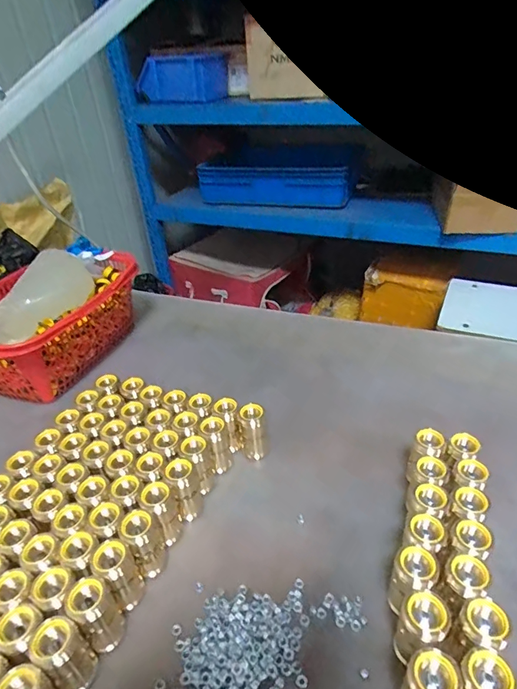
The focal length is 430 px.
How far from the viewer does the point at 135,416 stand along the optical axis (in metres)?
0.493

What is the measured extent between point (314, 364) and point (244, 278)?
89.9 centimetres

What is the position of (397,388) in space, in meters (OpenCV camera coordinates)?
(0.185, 0.059, 0.580)

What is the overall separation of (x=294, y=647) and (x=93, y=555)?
177 mm

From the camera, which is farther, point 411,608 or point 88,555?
point 88,555

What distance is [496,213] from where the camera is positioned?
3.406 feet

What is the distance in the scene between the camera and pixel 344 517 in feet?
1.408

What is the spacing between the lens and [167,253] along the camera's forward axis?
5.282 feet

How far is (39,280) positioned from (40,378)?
15.1 cm

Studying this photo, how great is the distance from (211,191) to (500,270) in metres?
0.898

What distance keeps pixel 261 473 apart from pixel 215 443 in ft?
0.211

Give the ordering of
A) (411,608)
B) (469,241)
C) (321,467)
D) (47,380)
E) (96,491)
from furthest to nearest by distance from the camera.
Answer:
(469,241) → (47,380) → (321,467) → (96,491) → (411,608)

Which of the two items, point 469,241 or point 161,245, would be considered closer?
point 469,241

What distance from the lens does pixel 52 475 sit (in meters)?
0.429

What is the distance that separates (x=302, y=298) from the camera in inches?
69.79

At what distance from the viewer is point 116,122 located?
54.45 inches

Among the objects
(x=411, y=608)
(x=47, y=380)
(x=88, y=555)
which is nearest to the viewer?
(x=411, y=608)

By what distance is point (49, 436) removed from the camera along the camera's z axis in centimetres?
47.1

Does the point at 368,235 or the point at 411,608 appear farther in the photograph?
the point at 368,235

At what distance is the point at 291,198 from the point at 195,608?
1197 mm

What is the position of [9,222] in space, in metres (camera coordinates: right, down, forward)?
(-0.574, -0.281, 1.001)

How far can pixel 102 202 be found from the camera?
4.759ft

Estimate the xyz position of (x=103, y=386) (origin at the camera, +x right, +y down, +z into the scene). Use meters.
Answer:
(-0.192, 0.052, 0.540)
